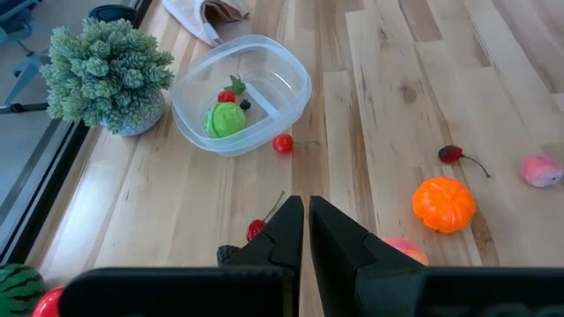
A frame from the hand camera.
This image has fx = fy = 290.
fingertip plane to the small red cherry at x=282, y=144:
234 millimetres
the small red cherry at x=282, y=144 horizontal offset from tool tip:
left by 13 millimetres
